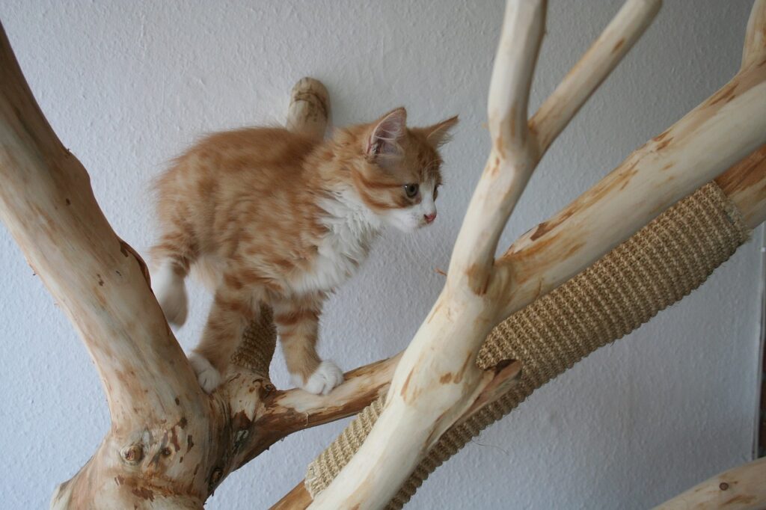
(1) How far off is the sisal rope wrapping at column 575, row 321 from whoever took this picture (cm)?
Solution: 70
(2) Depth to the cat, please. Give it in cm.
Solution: 76
